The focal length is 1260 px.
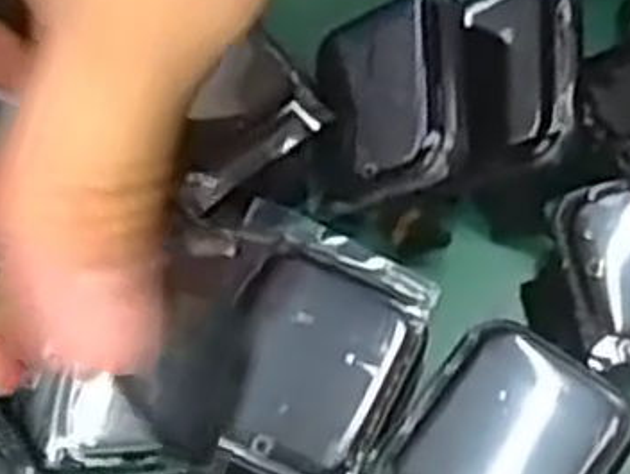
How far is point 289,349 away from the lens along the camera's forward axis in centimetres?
22.8

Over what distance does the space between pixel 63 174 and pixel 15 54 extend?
0.016 m

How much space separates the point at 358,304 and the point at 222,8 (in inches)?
3.47

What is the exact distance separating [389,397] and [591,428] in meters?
0.037

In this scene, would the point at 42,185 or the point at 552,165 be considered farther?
the point at 552,165

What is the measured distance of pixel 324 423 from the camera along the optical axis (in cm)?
22.5

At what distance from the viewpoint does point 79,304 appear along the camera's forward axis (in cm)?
17.3

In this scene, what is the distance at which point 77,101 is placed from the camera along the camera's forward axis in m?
0.161

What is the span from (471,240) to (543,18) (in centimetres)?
4.6

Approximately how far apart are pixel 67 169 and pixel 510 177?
0.334 feet

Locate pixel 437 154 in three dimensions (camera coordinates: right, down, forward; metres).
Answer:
(0.023, -0.015, 0.237)

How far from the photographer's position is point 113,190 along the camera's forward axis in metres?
0.168

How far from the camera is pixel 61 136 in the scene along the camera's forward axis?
0.537 ft

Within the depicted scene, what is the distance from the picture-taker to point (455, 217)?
0.253m

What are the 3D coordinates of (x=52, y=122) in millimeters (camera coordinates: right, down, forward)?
(-32, -14, 163)

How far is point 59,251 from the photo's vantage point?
0.171m

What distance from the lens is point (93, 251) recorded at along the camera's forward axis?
0.560 ft

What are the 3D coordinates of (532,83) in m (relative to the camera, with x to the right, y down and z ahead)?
(0.043, -0.030, 0.247)

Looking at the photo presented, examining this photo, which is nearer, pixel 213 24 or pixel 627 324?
pixel 213 24

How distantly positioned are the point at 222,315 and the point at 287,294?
0.019 meters

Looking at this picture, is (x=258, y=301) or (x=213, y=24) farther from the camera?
(x=258, y=301)
